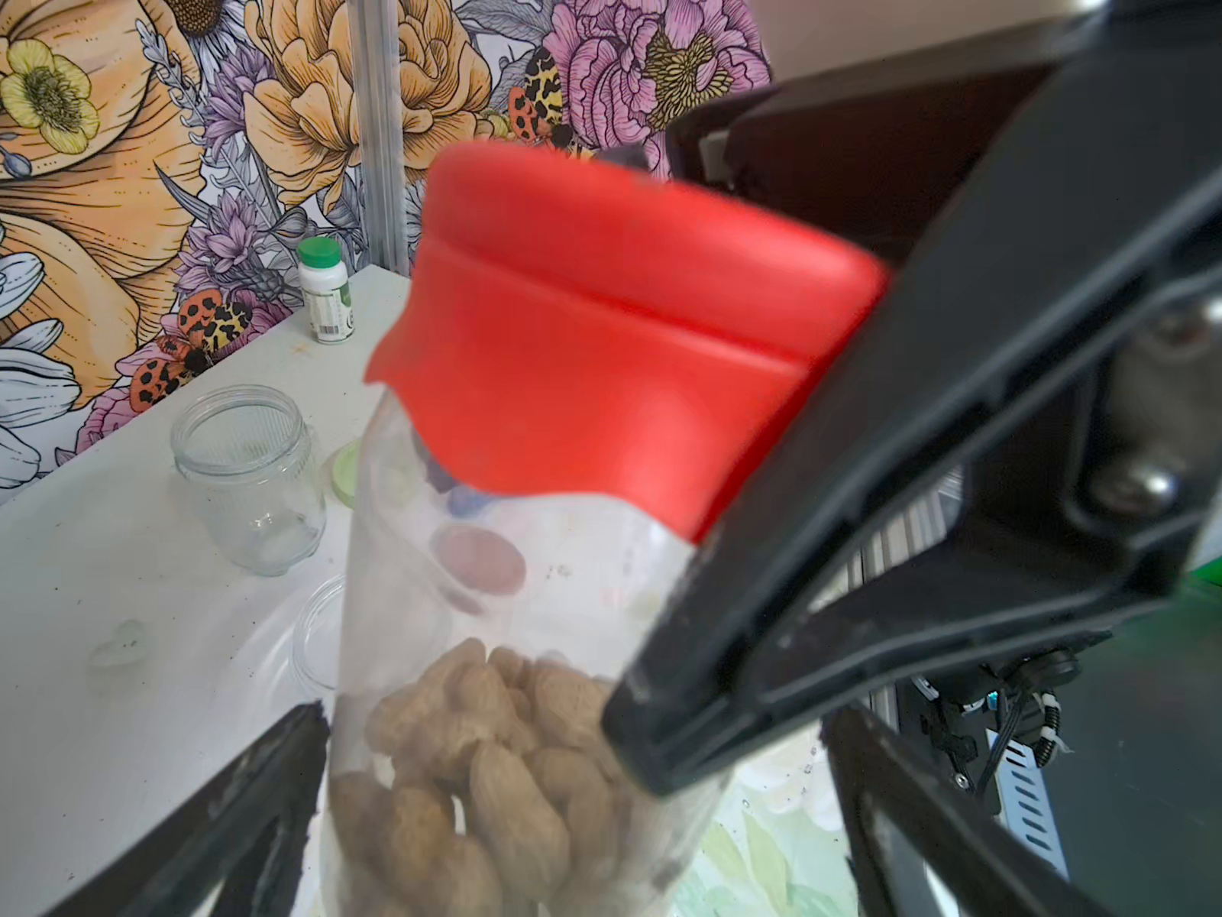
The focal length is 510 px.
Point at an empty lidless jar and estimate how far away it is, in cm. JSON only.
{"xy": [250, 476], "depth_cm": 33.2}
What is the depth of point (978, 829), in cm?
6.4
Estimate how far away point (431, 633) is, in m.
0.068
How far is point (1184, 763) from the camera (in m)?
0.456
